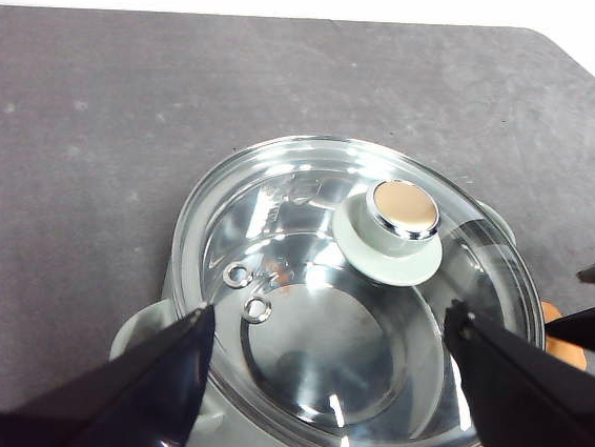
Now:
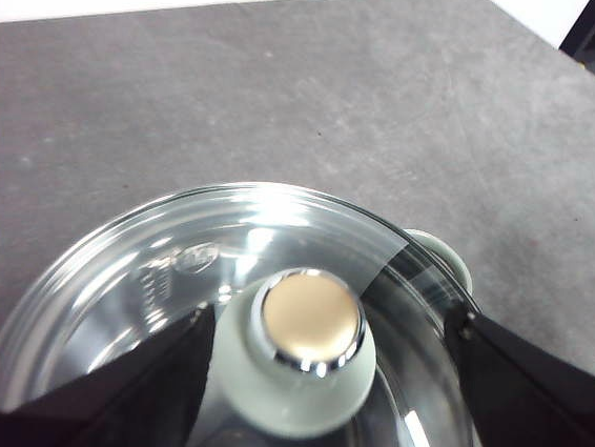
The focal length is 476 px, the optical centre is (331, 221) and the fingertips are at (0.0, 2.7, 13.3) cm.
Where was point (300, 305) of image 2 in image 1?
[398, 199]
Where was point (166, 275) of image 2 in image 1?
[279, 202]
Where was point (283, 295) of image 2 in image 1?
[387, 190]
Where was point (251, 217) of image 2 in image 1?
[351, 167]
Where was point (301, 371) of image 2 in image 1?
[394, 235]
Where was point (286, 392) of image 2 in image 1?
[378, 256]
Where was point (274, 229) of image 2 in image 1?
[367, 180]
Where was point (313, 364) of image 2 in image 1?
[403, 231]
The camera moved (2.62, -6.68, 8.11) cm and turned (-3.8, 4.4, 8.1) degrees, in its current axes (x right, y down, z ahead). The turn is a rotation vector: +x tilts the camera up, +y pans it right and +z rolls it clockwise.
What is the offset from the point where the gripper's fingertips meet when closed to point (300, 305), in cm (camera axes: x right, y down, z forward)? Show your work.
In image 1: (398, 199)
Lens distortion: small
Without the rotation = (398, 199) rotated by (3.8, -4.4, -8.1) degrees = (355, 161)
Shift in y = 161 - 305 = -144 px
Pixels from centre = 161 - 221 = -60 px
Depth = (focal length · move down - pixels from centre · move ahead) / shift = (476 · (-6.68) - (-60) · 8.11) / (-144) = (-3179.68 - (-486.6)) / (-144) = -2693.08 / (-144) = 18.7 cm
Right of the camera = (x - centre x) · depth / focal length = (300 - 331) · 18.7 / 476 = -1.2 cm
Down from the camera = (y - centre y) · depth / focal length = (305 - 221) · 18.7 / 476 = 3.3 cm
Offset = (right, down, depth) - fingertips = (-1.2, 3.3, 18.7) - (0.0, 2.7, 13.3) = (-1.2, 0.6, 5.4) cm
Would the fingertips close on that exact spot? no
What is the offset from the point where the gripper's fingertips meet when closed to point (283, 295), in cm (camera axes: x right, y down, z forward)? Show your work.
In image 1: (387, 190)
Lens distortion: small
Without the rotation = (387, 190) rotated by (3.8, -4.4, -8.1) degrees = (343, 153)
Shift in y = 153 - 295 = -142 px
Pixels from centre = 153 - 221 = -68 px
Depth = (focal length · move down - pixels from centre · move ahead) / shift = (476 · (-6.68) - (-68) · 8.11) / (-142) = (-3179.68 - (-551.48)) / (-142) = -2628.2 / (-142) = 18.5 cm
Right of the camera = (x - centre x) · depth / focal length = (283 - 331) · 18.5 / 476 = -1.9 cm
Down from the camera = (y - centre y) · depth / focal length = (295 - 221) · 18.5 / 476 = 2.9 cm
Offset = (right, down, depth) - fingertips = (-1.9, 2.9, 18.5) - (0.0, 2.7, 13.3) = (-1.9, 0.2, 5.2) cm
Would the fingertips close on that exact spot? no
